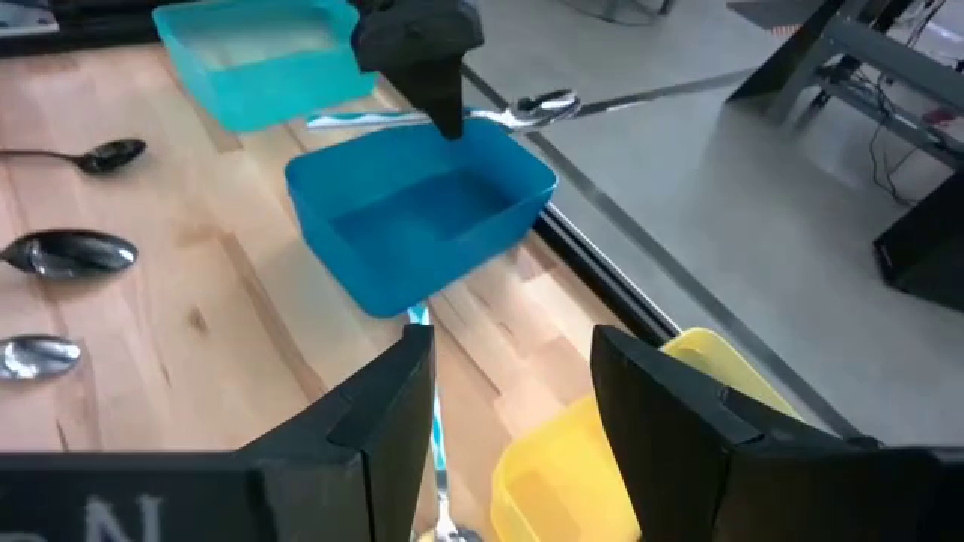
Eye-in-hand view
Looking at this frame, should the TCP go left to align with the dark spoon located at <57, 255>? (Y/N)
Y
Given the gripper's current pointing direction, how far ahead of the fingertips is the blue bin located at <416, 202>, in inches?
Measured along the approach axis, the fingertips are short of the blue bin located at <416, 202> by 13.2 in.
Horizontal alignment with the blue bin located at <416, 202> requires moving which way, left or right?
Measured against the claw, the blue bin located at <416, 202> lies left.
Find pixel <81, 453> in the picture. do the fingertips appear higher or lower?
In the picture, the fingertips appear higher than pixel <81, 453>.
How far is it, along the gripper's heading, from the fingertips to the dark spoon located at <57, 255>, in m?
Along the tool axis, the dark spoon located at <57, 255> sits beyond the tool tip by 0.210 m.
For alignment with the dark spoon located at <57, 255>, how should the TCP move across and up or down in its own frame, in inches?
The sideways and vertical offset from the gripper's axis to the dark spoon located at <57, 255> is 11.6 in to the left and 2.0 in down.
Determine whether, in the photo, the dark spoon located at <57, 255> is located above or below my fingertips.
The dark spoon located at <57, 255> appears above the fingertips in the photo.
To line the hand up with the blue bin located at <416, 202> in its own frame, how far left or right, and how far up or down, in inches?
To center the blue bin located at <416, 202> on the tool axis, the gripper moves 2.7 in to the left and 1.8 in down.
